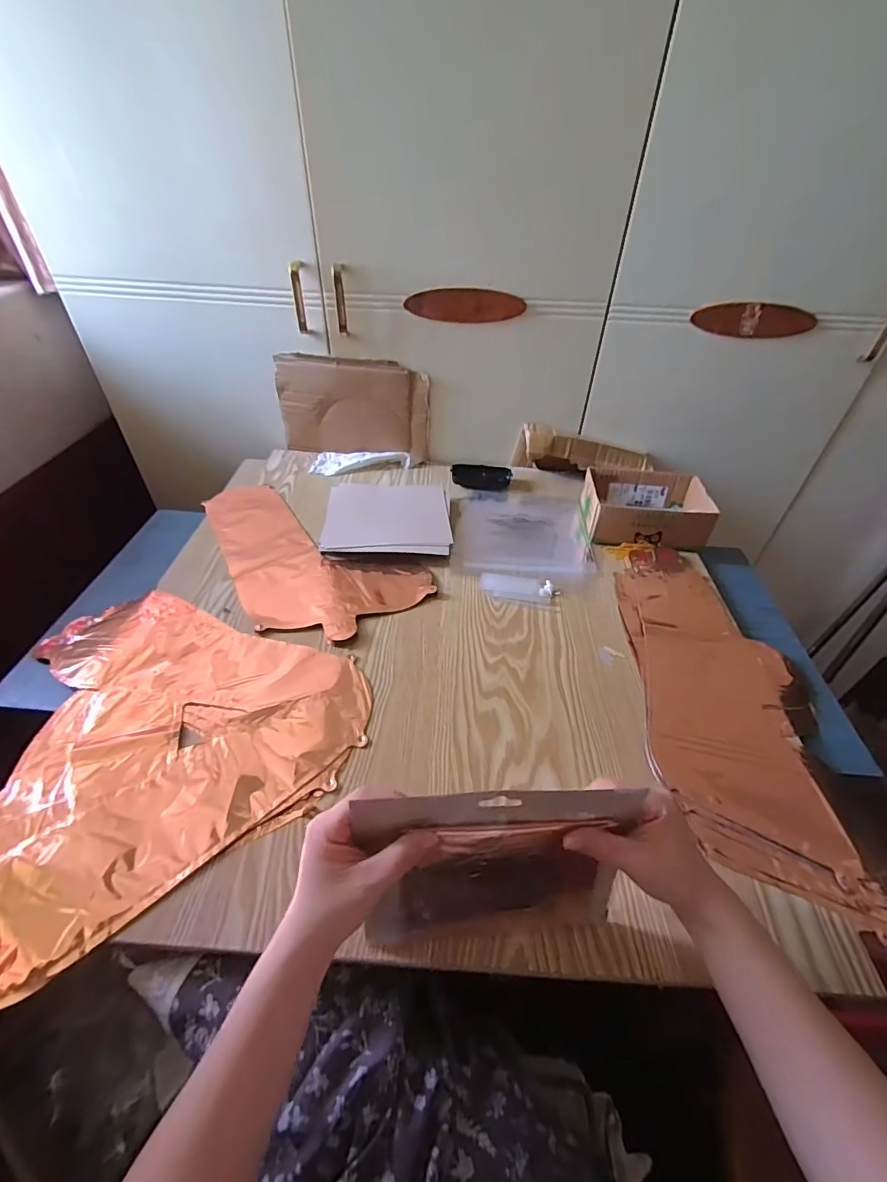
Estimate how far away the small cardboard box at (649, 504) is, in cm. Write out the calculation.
Edge pixels: (579, 503), (719, 513)
Actual size ≈ 22.7 cm
Apparent size = √((719 − 579)² + (513 − 503)²) = 140 px
Focal length ≈ 480 px
Distance = focal length × actual size / apparent size = 480 × 22.7 / 140 = 77.8 cm
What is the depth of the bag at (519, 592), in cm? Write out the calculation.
Edge pixels: (480, 584), (559, 595)
Actual size ≈ 11.3 cm
Apparent size = √((559 − 480)² + (595 − 584)²) = 80 px
Distance = focal length × actual size / apparent size = 480 × 11.3 / 80 = 67.8 cm
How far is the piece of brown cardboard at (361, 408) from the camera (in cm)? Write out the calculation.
Edge pixels: (278, 401), (429, 415)
Actual size ≈ 27.9 cm
Apparent size = √((429 − 278)² + (415 − 401)²) = 152 px
Distance = focal length × actual size / apparent size = 480 × 27.9 / 152 = 88.1 cm
